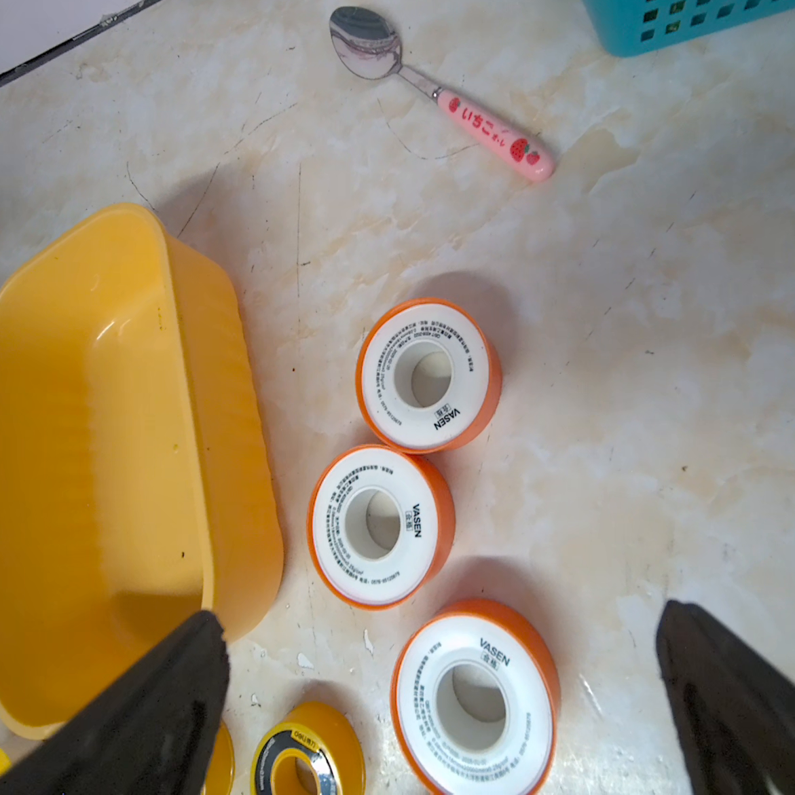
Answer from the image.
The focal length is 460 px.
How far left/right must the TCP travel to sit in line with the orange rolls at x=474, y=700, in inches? right: 0.5
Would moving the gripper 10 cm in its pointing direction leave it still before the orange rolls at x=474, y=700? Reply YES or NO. NO
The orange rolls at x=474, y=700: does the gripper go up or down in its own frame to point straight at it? down
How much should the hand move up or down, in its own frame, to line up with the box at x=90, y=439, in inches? down: 3.9
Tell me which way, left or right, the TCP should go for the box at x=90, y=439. left
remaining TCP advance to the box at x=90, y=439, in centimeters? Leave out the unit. 20.8
